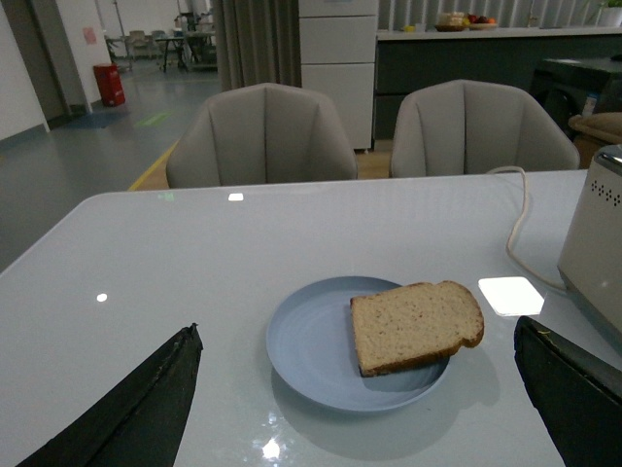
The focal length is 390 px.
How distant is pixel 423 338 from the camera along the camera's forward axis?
0.388 meters

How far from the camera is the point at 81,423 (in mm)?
67

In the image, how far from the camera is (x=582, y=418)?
0.078 m

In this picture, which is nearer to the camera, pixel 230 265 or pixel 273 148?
pixel 230 265

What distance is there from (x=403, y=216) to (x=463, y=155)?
43.2cm

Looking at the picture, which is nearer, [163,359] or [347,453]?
[163,359]

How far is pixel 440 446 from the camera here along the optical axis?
0.330m

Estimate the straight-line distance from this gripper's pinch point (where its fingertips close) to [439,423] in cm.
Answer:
30.5

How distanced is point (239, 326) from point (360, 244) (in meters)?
0.248

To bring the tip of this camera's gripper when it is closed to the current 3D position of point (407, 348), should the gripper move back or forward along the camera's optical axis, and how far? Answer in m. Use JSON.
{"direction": "forward", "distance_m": 0.280}

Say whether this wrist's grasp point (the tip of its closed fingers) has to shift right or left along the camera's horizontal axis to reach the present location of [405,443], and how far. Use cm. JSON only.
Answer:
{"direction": "right", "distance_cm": 7.3}

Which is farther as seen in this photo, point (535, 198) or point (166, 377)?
point (535, 198)

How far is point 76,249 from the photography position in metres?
0.652

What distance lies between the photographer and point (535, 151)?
3.212 feet

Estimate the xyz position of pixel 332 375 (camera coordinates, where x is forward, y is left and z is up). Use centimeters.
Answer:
(39.5, -2.2, -13.9)

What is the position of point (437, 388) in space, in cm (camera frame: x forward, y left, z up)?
(37.9, -12.4, -14.7)

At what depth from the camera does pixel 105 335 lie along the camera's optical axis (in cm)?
46.8

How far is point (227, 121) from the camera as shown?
3.318ft

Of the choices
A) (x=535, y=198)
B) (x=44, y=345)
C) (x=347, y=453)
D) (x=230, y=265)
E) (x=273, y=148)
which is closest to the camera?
(x=347, y=453)

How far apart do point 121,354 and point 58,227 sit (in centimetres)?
41.8

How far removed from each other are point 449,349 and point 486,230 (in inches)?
13.53

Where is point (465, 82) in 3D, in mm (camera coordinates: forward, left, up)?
(1050, -419, 426)

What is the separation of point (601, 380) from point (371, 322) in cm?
35.8

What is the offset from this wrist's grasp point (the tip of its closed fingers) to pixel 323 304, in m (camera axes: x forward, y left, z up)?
(0.385, -0.006, -0.060)

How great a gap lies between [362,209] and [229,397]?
1.485 ft

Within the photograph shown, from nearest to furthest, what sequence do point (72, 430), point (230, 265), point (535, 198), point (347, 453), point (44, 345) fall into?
point (72, 430) < point (347, 453) < point (44, 345) < point (230, 265) < point (535, 198)

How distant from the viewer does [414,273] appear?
0.548 m
